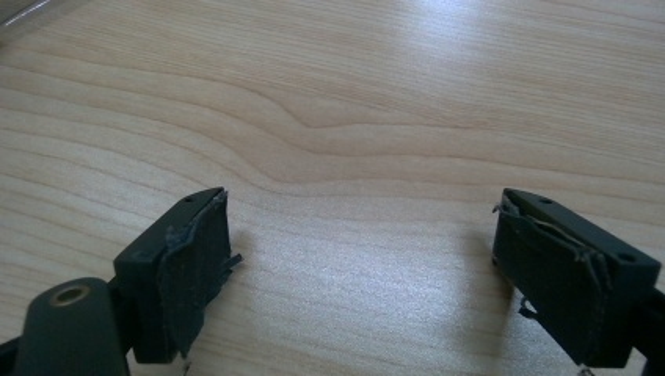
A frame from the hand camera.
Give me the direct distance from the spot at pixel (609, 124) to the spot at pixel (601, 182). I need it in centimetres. 3.3
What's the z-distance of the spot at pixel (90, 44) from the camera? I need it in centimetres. 17.8
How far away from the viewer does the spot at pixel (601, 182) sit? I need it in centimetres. 14.3
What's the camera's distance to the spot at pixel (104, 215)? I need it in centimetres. 13.7
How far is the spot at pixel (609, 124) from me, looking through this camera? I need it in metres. 0.157
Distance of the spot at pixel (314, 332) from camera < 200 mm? Yes.
